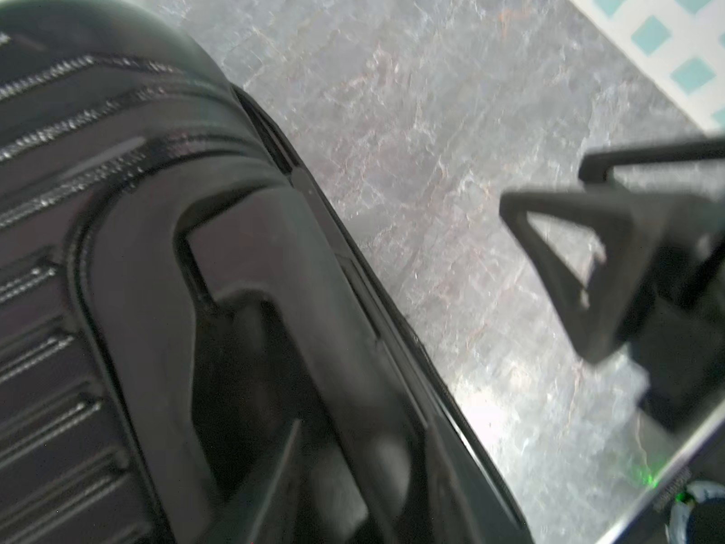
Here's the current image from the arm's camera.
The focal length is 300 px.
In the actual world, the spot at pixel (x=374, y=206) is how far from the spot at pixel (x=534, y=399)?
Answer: The distance is about 221 millimeters.
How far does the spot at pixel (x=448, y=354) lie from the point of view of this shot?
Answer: Looks like 283 millimeters.
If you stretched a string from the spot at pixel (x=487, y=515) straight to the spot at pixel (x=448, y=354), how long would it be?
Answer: Roughly 231 millimeters in a straight line.
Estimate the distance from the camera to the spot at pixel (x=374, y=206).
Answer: It's roughly 295 millimeters from the lens.
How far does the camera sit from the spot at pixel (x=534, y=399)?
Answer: It's 280 millimeters away.
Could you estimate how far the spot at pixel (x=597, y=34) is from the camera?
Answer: That's 321 millimeters.
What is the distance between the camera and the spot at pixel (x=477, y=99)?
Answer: Roughly 309 millimeters from the viewpoint.
